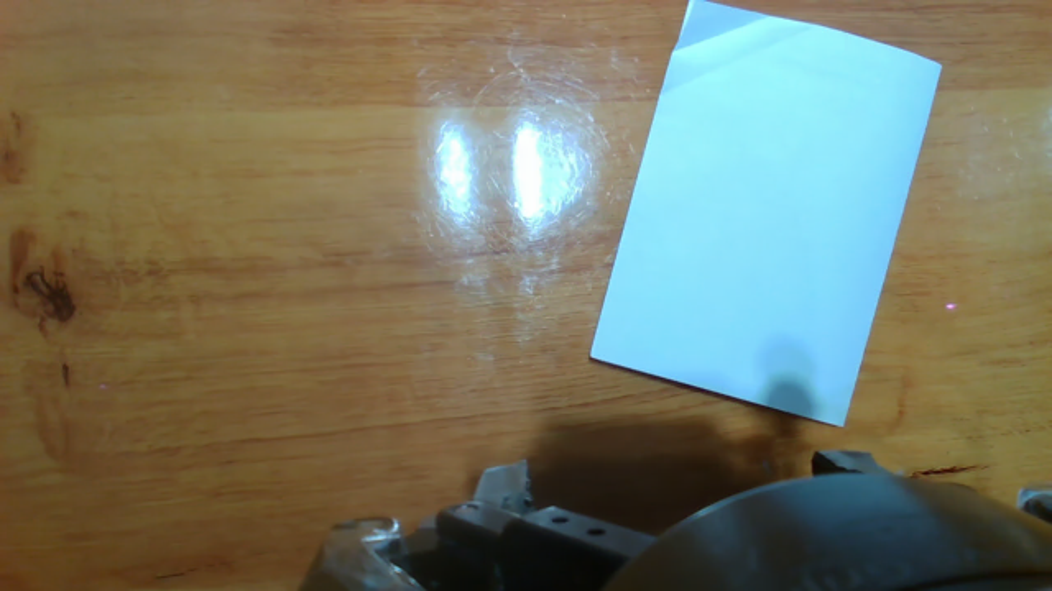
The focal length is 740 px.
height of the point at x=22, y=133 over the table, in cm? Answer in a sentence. Its height is 0.0 cm.
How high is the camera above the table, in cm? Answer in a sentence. The camera is at 42.4 cm.
